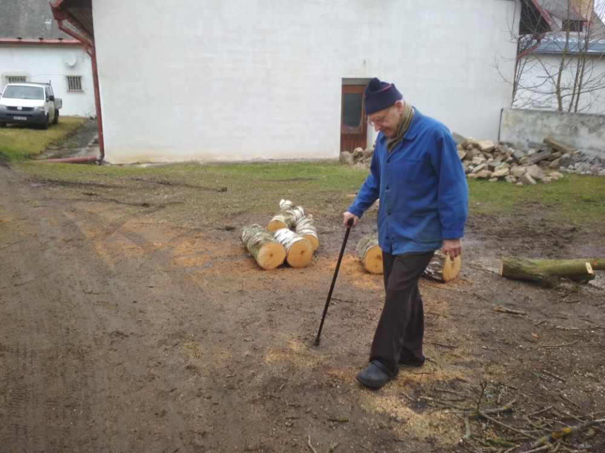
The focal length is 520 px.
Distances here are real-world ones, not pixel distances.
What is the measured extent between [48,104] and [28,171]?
10.7m

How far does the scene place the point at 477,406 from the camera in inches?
130

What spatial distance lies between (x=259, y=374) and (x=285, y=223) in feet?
11.2

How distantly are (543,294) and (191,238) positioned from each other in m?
4.51

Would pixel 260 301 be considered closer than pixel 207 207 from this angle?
Yes

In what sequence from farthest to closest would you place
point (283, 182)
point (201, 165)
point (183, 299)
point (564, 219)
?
point (201, 165), point (283, 182), point (564, 219), point (183, 299)

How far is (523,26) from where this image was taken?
17828 mm

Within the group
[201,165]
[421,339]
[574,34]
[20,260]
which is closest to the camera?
[421,339]

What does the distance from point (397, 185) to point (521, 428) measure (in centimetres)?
171

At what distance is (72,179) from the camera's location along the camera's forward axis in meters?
11.7

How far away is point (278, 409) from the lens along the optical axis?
335 cm

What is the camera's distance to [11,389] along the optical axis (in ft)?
11.5

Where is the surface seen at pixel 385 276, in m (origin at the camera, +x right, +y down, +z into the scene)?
(0.61, 0.37, 3.81)

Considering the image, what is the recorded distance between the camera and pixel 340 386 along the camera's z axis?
3.64 meters

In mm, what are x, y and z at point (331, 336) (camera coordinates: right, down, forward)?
(250, 942, 4430)

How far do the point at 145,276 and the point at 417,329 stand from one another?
325 centimetres

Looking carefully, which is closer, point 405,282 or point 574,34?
point 405,282

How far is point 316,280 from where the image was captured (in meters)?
5.79

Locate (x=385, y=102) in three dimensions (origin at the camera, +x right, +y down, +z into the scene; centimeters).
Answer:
(53, -80, 334)

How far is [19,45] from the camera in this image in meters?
28.6

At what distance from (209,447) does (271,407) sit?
519mm

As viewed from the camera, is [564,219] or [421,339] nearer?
[421,339]

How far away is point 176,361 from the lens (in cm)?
394
